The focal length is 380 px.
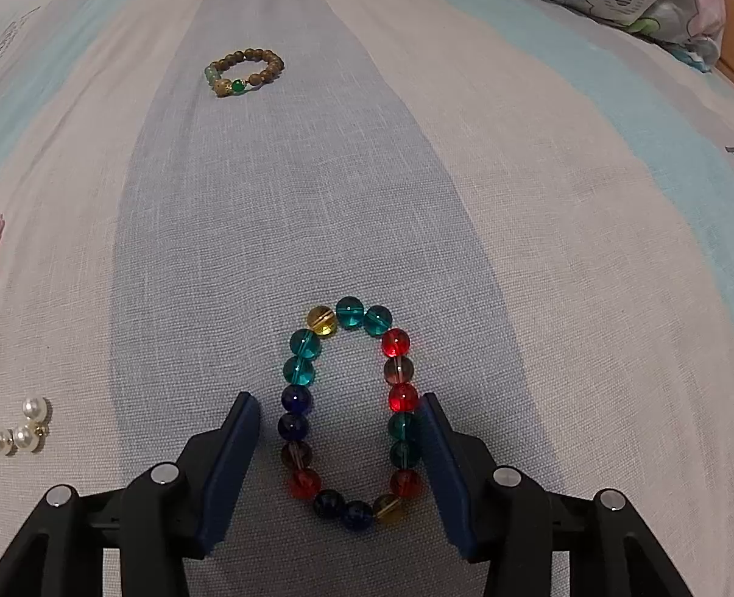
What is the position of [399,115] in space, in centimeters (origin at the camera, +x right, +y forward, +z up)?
(1.8, 18.1, 9.6)

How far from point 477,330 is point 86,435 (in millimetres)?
144

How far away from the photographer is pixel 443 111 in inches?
7.35

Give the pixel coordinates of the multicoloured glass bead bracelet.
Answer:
(351, 412)

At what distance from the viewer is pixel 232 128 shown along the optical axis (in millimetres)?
172

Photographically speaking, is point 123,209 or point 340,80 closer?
point 123,209

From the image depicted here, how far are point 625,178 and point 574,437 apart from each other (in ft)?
0.516

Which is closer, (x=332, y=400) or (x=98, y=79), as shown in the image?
(x=332, y=400)

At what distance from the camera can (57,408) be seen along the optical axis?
10.0 cm

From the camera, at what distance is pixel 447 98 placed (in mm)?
194

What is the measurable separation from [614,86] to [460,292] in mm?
291

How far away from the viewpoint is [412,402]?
0.367 ft

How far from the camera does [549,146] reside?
0.180m

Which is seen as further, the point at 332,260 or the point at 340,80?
the point at 340,80

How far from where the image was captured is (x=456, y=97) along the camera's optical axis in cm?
19.5

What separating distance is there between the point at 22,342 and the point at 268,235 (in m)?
0.121

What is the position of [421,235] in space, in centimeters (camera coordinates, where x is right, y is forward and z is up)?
(2.1, 14.4, 2.5)

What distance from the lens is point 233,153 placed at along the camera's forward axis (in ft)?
0.532
